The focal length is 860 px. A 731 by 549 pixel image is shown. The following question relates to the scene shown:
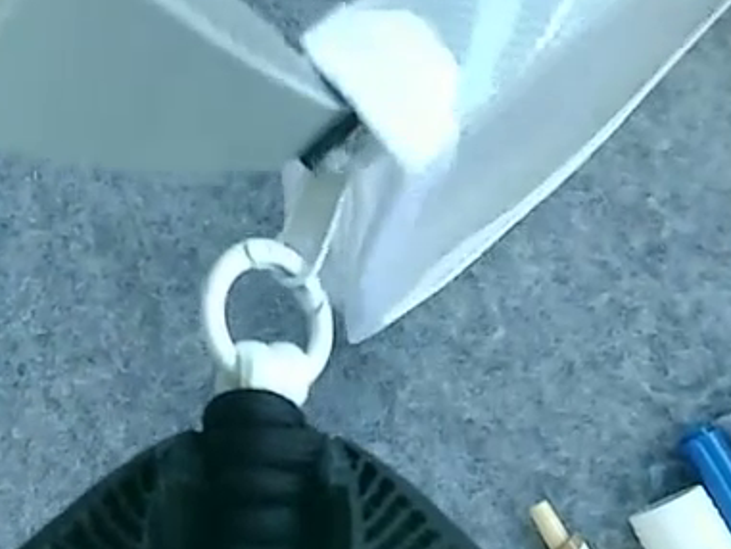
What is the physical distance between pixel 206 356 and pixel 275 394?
113mm

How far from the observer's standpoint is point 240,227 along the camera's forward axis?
9.65 inches

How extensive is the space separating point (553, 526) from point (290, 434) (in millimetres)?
122

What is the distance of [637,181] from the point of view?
0.852ft

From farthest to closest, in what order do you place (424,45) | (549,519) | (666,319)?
1. (666,319)
2. (549,519)
3. (424,45)

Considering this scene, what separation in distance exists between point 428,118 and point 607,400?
0.13m

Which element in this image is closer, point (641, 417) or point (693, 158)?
point (641, 417)

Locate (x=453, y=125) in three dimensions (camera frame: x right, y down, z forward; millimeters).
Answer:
(14, -23, 137)

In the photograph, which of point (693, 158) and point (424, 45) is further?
point (693, 158)

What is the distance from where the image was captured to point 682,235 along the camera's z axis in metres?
0.26

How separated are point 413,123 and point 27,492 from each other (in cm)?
14.7

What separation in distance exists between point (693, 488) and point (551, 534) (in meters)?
0.04

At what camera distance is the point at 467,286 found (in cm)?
24.4

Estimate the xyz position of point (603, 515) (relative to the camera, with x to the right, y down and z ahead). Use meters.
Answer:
(0.061, 0.062, 0.226)

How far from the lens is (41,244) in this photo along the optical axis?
0.781ft

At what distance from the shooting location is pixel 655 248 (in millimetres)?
253

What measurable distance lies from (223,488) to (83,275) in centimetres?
13.8

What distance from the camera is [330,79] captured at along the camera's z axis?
133 mm

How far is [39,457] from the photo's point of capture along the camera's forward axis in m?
0.22

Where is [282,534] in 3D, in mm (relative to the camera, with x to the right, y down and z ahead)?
(-11, 35, 114)

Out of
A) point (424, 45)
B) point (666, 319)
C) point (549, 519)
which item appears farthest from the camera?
point (666, 319)

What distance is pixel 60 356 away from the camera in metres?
0.23
